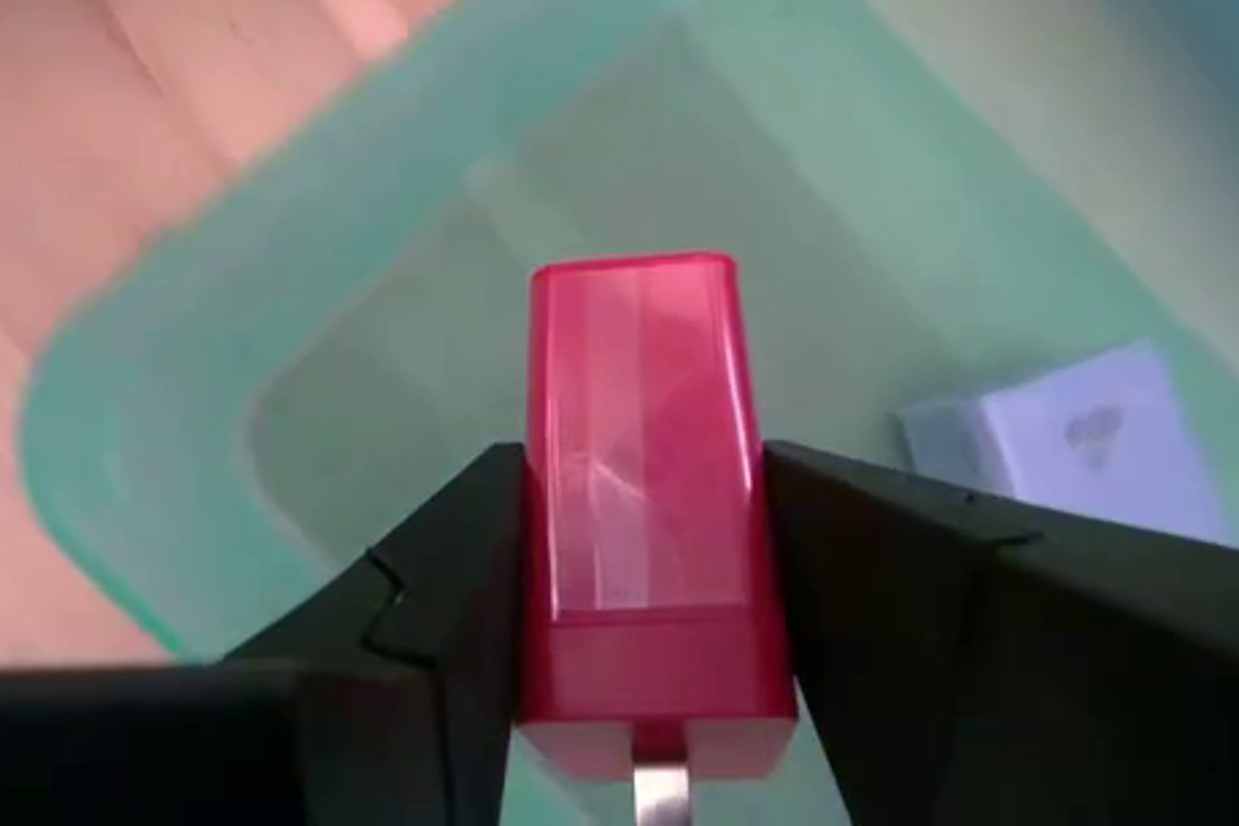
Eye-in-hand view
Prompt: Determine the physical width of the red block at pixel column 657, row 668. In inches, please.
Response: 0.9 inches.

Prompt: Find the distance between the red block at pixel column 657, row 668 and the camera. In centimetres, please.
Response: 8.3 centimetres.

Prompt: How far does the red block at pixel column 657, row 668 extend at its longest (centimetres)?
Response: 5.5 centimetres.

